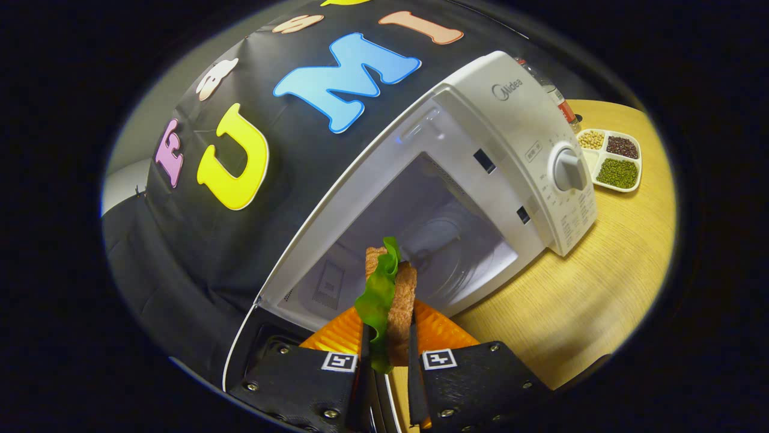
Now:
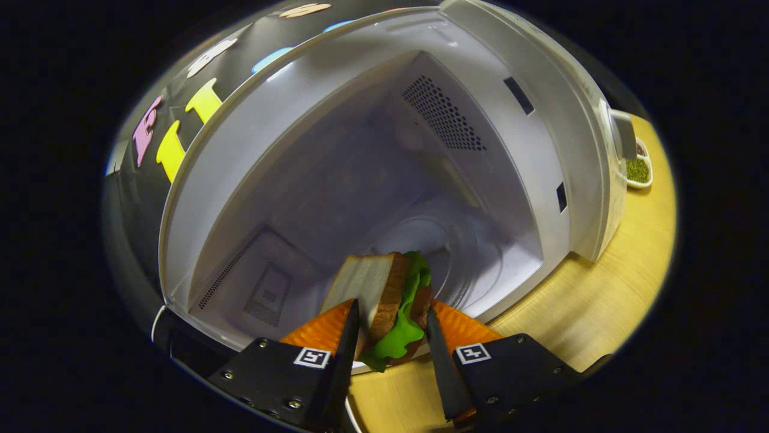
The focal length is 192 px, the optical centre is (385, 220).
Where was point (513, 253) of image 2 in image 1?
[501, 247]
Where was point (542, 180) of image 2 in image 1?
[503, 208]
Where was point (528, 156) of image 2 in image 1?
[492, 199]
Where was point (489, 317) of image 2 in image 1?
[486, 292]
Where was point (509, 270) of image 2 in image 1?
[497, 259]
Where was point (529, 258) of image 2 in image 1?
[510, 252]
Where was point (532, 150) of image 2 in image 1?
[494, 195]
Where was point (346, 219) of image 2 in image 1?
[386, 223]
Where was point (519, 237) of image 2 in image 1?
[502, 238]
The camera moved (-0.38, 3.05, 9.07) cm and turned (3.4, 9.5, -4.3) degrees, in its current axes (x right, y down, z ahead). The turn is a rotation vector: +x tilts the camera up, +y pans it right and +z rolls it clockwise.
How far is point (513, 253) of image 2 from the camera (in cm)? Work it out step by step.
In image 1: (501, 247)
Lens distortion: too large to triangulate
Depth ~ 13.2 cm
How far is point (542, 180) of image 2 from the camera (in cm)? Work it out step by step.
In image 1: (503, 208)
Lens distortion: too large to triangulate
Depth ~ 7.6 cm
